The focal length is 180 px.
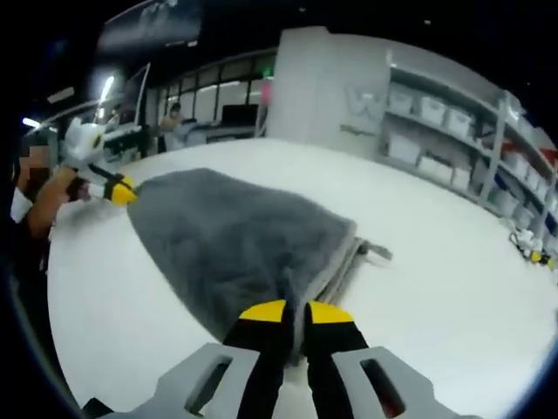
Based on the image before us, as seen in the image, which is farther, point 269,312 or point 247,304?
point 247,304

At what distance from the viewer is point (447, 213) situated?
15.93 inches

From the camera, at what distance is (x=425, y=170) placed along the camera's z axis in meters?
1.76

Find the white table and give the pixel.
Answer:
(453, 288)

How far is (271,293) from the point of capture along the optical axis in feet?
0.39

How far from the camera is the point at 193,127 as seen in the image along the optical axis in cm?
200.9

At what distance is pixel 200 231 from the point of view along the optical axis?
174mm

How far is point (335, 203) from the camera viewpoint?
1.083 feet

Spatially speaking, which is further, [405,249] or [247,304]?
[405,249]

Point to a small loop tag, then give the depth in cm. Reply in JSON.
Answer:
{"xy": [377, 253], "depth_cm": 19.6}

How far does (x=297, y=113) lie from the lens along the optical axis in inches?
98.40

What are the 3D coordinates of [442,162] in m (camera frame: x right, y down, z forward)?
(2.124, -0.774, 1.848)

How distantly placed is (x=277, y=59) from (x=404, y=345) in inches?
130.94

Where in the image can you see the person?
(35, 205)

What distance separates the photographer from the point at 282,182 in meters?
0.40

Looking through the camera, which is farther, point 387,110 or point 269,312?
point 387,110

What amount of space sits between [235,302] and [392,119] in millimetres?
2737

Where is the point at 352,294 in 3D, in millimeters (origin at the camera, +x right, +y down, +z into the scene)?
(58, 72, 156)

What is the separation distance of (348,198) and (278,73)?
9.631 feet

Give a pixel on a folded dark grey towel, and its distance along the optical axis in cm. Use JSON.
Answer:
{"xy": [235, 244], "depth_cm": 16.3}

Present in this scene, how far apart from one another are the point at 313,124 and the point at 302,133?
225mm
